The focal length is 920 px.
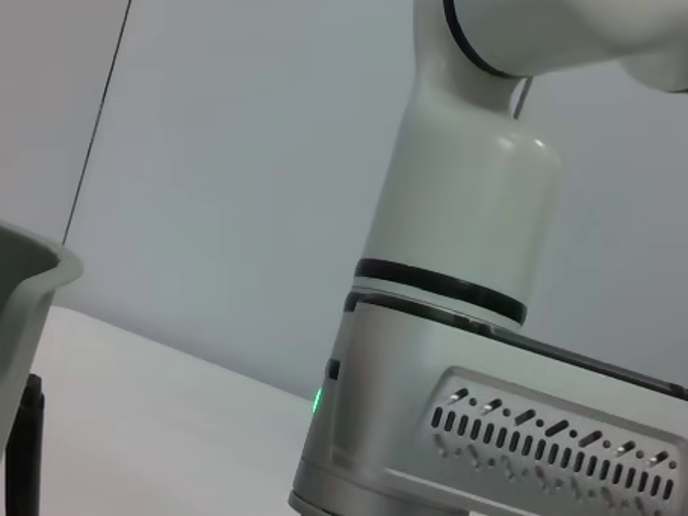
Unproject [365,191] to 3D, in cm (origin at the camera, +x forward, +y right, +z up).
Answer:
(89.0, 2.0, 6.4)

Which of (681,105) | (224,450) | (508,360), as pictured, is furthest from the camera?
(681,105)

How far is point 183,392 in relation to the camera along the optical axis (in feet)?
2.604

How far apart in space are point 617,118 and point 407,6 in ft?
0.714

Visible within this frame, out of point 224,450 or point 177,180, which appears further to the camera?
point 177,180

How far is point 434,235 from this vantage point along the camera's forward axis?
356mm

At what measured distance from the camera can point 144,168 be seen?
35.99 inches

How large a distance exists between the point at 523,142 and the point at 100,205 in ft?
2.113

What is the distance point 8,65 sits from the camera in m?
0.765

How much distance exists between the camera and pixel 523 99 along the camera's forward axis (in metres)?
0.859

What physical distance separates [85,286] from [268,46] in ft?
1.009

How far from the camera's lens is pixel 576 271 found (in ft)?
2.859

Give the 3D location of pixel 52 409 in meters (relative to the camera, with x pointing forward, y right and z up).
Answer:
(0.676, -0.215, -0.112)

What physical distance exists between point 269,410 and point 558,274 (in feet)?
0.975

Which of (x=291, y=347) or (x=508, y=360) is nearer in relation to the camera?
(x=508, y=360)

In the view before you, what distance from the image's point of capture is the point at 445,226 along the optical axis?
35.6 centimetres

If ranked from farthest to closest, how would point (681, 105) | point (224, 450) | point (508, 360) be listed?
point (681, 105), point (224, 450), point (508, 360)

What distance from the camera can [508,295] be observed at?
1.180 ft

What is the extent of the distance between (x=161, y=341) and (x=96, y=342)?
0.098 m

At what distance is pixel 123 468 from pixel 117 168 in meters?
0.383

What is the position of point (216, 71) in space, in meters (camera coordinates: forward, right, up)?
(0.893, -0.124, 0.182)

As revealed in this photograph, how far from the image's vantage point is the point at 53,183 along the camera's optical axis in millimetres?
914
